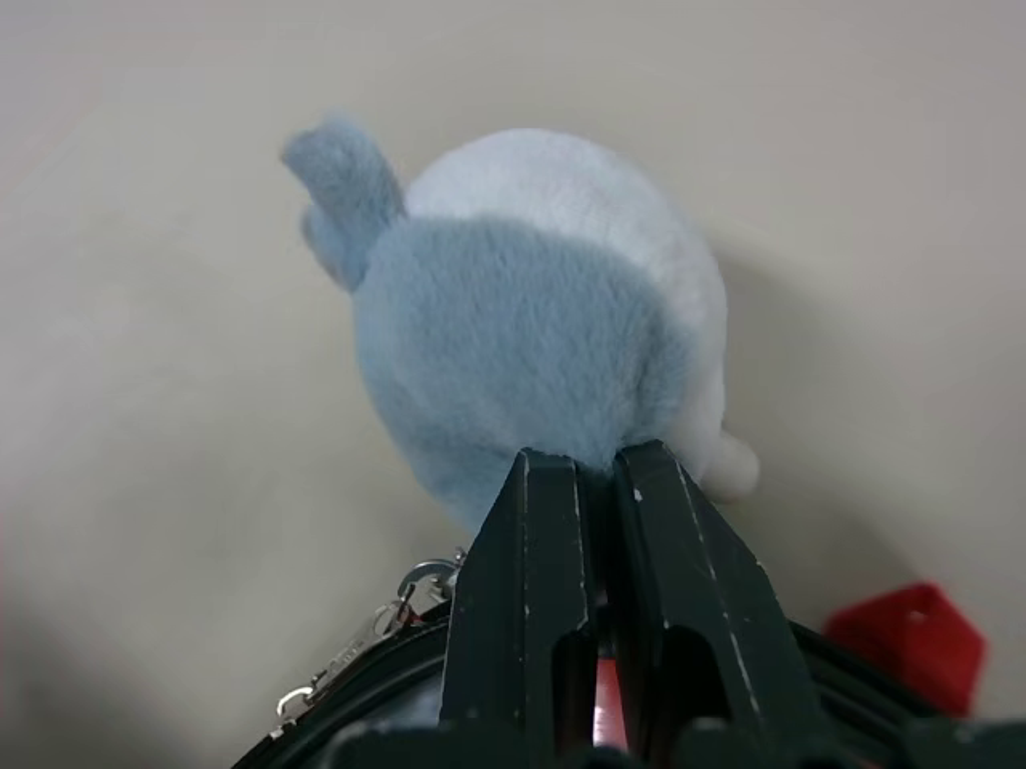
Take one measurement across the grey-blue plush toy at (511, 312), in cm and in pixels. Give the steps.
True size ≈ 5.6 cm
Edges: (357, 343), (719, 272)
Size in the image = √((719 - 357)² + (343 - 272)²) = 369 px
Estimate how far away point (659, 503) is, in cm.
7.5
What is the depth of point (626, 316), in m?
0.09
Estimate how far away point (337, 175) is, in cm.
9.4
